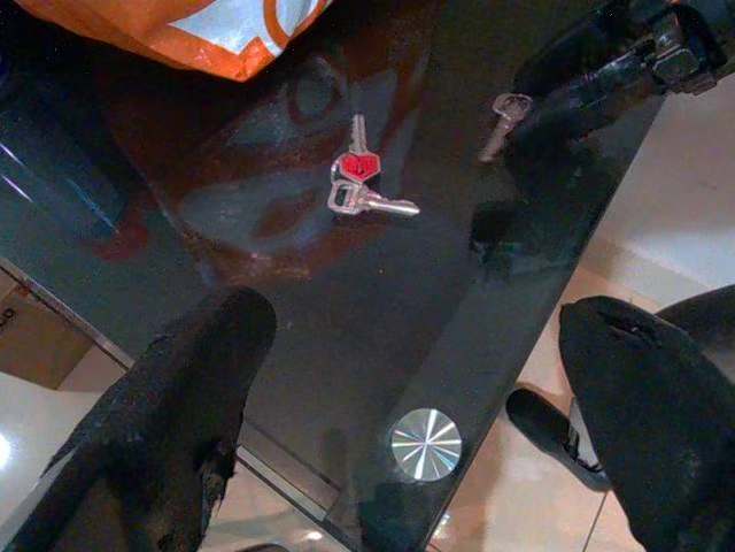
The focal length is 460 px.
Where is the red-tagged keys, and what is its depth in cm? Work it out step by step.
Location: (362, 184)
Edge pixels: (327, 199), (381, 167)
Size in the image = sqrt((381 - 327)^2 + (199 - 167)^2) = 63 px
Actual size ≈ 3.4 cm
Depth = focal length * actual size / size in the image = 460 * 3.4 / 63 = 24.8 cm
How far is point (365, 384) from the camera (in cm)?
20.7
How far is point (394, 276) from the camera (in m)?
0.227
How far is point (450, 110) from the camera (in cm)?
26.6
